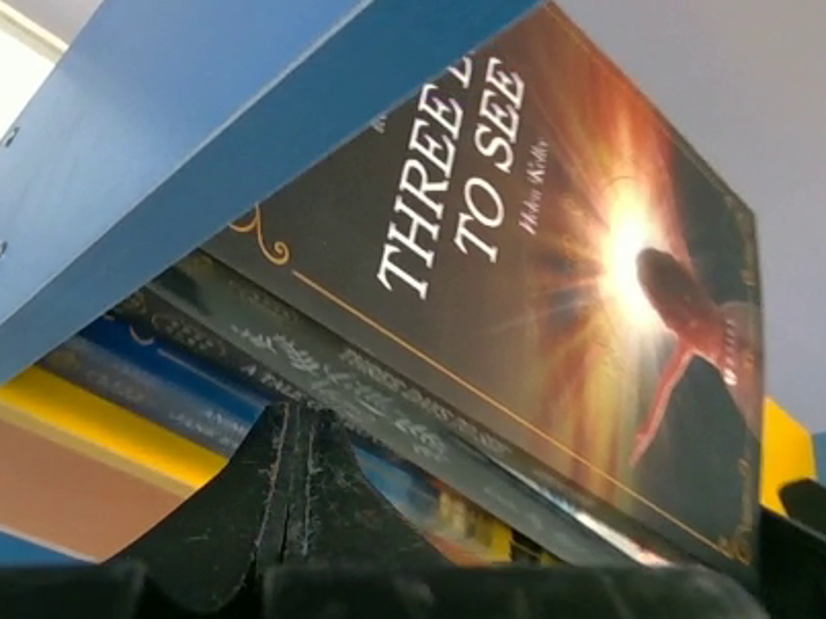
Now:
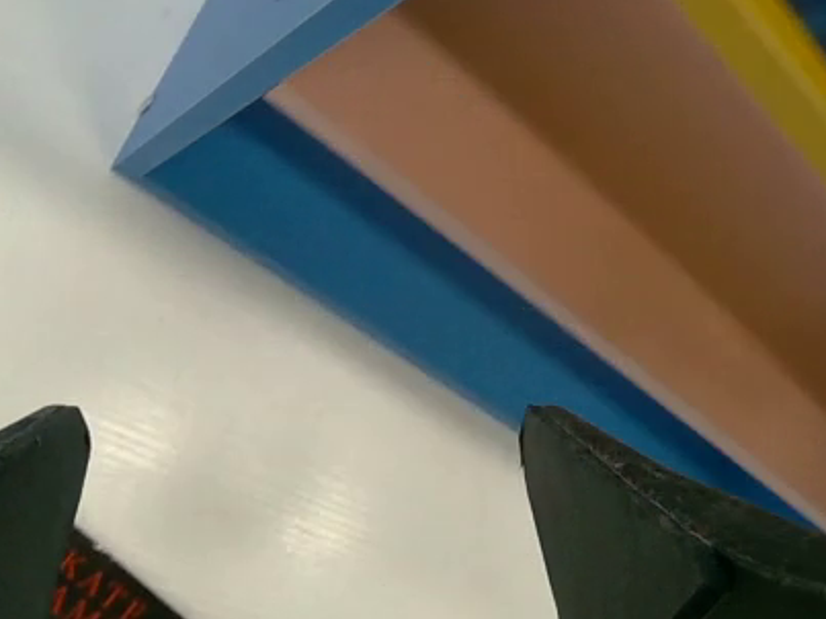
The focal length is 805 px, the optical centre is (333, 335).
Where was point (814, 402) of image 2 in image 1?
hidden
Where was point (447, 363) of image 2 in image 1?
hidden
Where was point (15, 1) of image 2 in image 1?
out of view
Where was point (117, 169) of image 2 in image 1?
out of view
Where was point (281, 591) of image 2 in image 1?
out of view
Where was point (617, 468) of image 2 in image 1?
on the gripper
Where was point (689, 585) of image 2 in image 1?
on the gripper
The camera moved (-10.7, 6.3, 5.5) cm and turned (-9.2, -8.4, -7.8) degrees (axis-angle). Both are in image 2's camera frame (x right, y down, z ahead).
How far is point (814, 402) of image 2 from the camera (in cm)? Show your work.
In image 1: hidden, so can't triangulate
Estimated depth ≈ 43.2 cm
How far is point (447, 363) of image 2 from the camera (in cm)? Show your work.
In image 1: hidden, so can't triangulate
Estimated depth ≈ 46.6 cm
